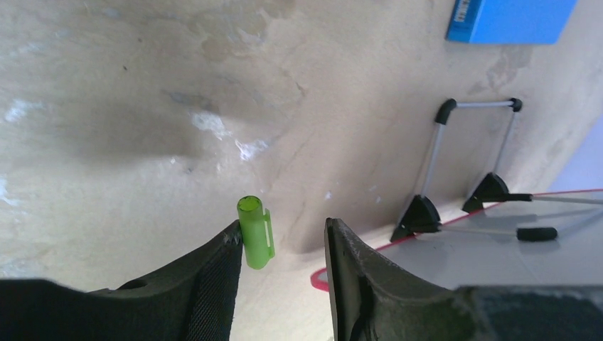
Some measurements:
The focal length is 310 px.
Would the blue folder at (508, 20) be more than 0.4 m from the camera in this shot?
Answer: No
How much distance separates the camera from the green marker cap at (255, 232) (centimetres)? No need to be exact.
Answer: It's about 14 cm away.
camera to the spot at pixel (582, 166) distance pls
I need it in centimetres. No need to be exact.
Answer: I'd estimate 70 cm.
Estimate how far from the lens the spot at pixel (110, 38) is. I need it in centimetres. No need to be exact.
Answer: Looks like 12 cm.
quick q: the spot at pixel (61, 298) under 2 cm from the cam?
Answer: No
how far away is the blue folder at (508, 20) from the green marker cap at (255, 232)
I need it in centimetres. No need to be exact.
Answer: About 28 cm.
